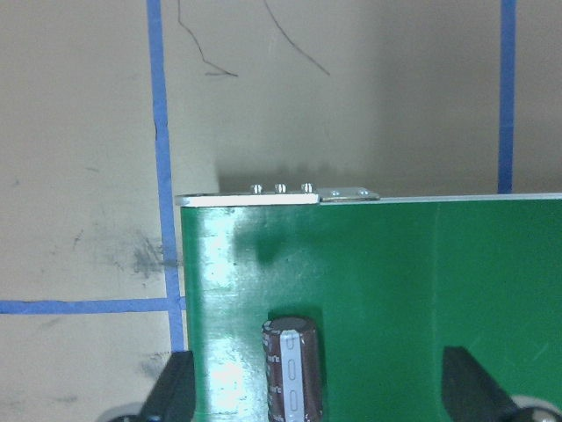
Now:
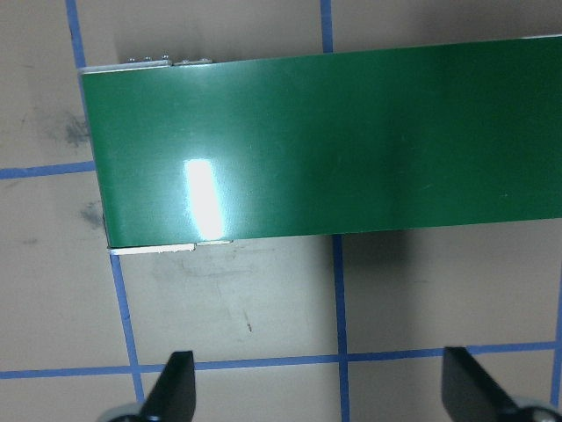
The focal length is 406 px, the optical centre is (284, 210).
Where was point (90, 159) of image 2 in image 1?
[162, 296]
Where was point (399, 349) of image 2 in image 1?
out of view
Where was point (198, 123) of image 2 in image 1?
[349, 283]
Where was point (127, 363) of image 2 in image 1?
out of view
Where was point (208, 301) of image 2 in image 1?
out of view
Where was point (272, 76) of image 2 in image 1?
[467, 223]
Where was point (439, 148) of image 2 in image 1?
out of view
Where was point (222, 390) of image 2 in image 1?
out of view
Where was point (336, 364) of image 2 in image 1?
out of view
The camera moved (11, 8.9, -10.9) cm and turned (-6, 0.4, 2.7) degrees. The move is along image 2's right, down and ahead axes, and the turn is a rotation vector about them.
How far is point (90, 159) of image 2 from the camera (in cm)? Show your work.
Same point in image 1: (162, 296)
Lens distortion: small
With the camera's turn undone = (162, 296) rotated by (6, -0.4, -2.7) degrees = (164, 258)
Parallax in y = 258 - 159 = 99 px
Pixels from centre = 258 - 210 = 48 px
Depth = (focal length · move down - pixels from centre · move ahead) / parallax = (406 · 8.9 - 48 · (-10.9)) / 99 = (3613.4 - (-523.2)) / 99 = 4136.6 / 99 = 41.8 cm
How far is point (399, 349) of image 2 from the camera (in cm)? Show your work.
Same point in image 1: out of view, so can't triangulate
Depth ≈ 45.7 cm
